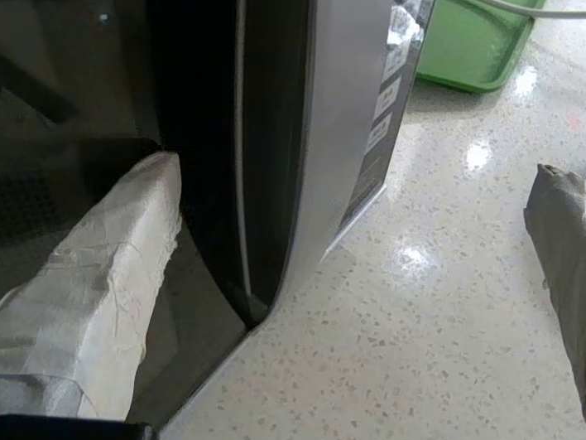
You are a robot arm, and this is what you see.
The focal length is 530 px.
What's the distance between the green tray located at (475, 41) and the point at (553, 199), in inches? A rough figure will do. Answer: roughly 15 inches
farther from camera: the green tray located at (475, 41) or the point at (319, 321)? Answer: The green tray located at (475, 41) lies farther out.
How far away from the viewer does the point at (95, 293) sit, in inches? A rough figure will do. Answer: The depth is 3 inches.
